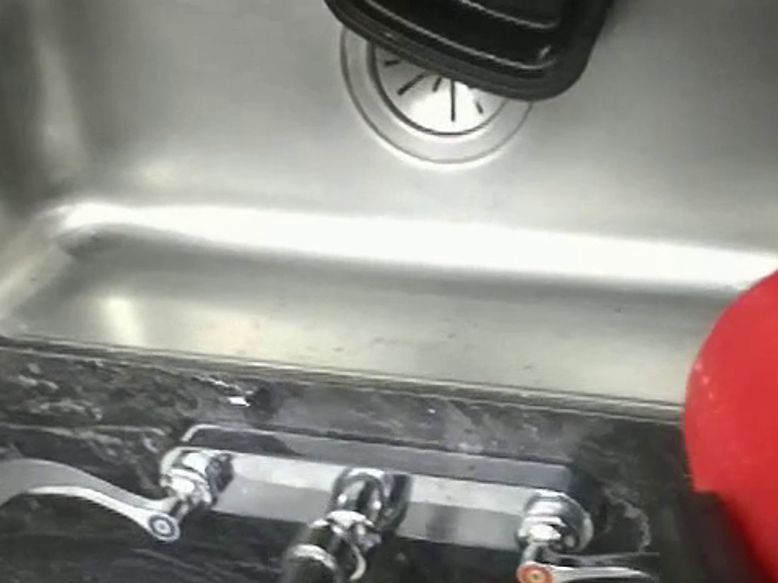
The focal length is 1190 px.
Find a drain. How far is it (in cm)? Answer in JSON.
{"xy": [445, 120], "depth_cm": 71.3}
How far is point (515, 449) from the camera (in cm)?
65.5
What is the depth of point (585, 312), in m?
0.718
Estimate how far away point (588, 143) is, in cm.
70.2
